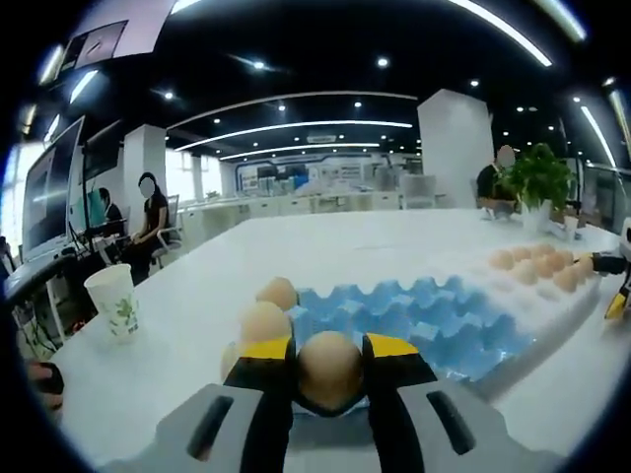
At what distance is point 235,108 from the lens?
136.30 inches

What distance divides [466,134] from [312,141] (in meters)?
3.724

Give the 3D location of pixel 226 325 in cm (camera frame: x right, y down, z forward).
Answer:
(-11.2, 9.7, 20.7)

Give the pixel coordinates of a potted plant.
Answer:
[537, 182]

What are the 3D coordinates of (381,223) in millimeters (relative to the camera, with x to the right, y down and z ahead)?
(207, -63, 738)

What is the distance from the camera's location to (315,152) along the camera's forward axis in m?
5.091

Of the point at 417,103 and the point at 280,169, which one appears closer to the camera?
the point at 417,103

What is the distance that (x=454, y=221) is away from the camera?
711mm

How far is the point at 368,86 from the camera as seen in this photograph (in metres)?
3.039

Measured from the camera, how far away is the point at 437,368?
4.46 inches

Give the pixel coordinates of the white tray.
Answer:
[552,296]

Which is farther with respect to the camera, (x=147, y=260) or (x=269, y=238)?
(x=147, y=260)

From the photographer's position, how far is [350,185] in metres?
3.454

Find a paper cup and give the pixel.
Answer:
[113, 301]

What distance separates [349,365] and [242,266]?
1.139 feet

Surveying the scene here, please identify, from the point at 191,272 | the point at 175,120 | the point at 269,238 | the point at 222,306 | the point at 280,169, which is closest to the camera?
the point at 222,306

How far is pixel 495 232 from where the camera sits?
51.4 centimetres

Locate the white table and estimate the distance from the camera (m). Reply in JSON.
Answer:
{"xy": [325, 251], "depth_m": 0.455}

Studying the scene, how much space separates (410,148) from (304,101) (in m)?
2.996

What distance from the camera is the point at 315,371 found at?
8.8cm

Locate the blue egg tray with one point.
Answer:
(414,320)

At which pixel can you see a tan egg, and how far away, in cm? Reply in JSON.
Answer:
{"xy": [329, 367], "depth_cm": 8.8}

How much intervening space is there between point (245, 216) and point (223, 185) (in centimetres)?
327.2
